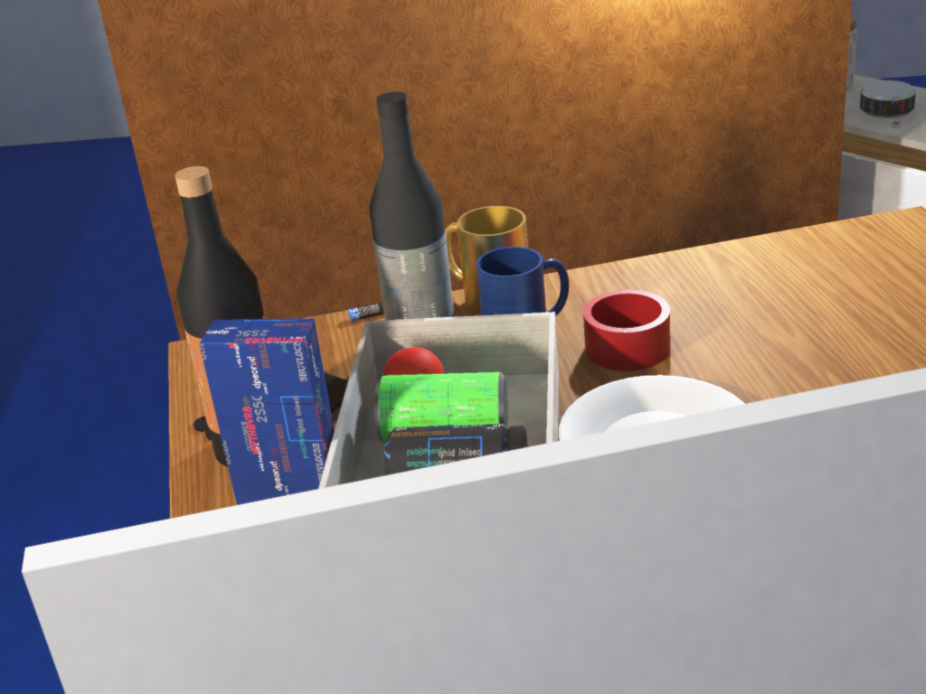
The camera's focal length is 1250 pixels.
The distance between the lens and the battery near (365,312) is 1.48 metres.
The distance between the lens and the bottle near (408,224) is 1.28 metres.
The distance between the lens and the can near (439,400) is 1.17 metres.
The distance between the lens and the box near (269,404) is 1.11 metres.
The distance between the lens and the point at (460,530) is 0.68 metres.
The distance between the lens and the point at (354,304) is 1.78 metres.
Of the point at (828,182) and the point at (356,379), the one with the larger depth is the point at (828,182).
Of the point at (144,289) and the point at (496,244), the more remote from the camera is the point at (144,289).
